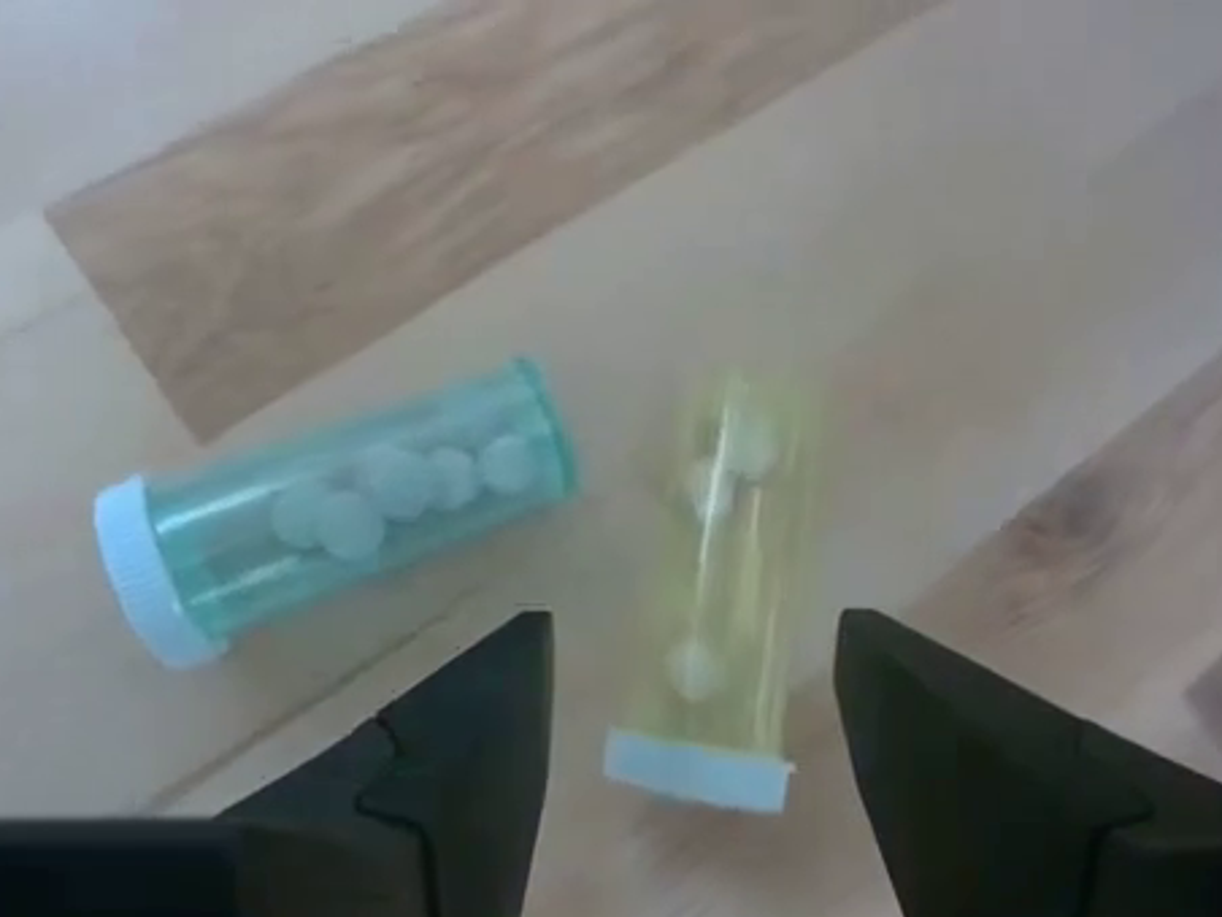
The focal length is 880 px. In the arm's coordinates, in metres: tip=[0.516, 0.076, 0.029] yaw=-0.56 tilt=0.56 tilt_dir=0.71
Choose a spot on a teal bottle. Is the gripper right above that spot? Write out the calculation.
Teal bottle: pixel (333, 509)
Where the gripper would land: (637, 641)
Error right in the image ≈ -0.047 m
Error up in the image ≈ 0.019 m
Image right, in the arm's axes = (cos(yaw), sin(yaw)) = (cos(-0.56), sin(-0.56)) = (0.847, -0.531)
Image up, in the arm's axes = (-sin(yaw), cos(yaw)) = (0.531, 0.847)
Move = error right * image right + error up * image up = -0.047 * (0.847, -0.531) + 0.019 * (0.531, 0.847) = (-0.030, 0.041) m
New position = tip + move = (0.516, 0.076) + (-0.030, 0.041) = (0.486, 0.117) m
Length of the move = sqrt((-0.030)^2 + 0.041^2) = 0.051 m
Lined up (within 0.02 m)? 0.051 >= 0.02, so no
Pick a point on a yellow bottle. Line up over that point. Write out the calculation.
Yellow bottle: pixel (725, 588)
Where the gripper would land: (637, 641)
Error right in the image ≈ 0.014 m
Error up in the image ≈ 0.009 m
Image right, in the arm's axes = (cos(yaw), sin(yaw)) = (cos(-0.56), sin(-0.56)) = (0.847, -0.531)
Image up, in the arm's axes = (-sin(yaw), cos(yaw)) = (0.531, 0.847)
Move = error right * image right + error up * image up = 0.014 * (0.847, -0.531) + 0.009 * (0.531, 0.847) = (0.017, 0.000) m
New position = tip + move = (0.516, 0.076) + (0.017, 0.000) = (0.533, 0.076) m
Length of the move = sqrt(0.017^2 + 0.000^2) = 0.017 m
Lined up before the move (within 0.02 m)? 0.017 < 0.02, so yes
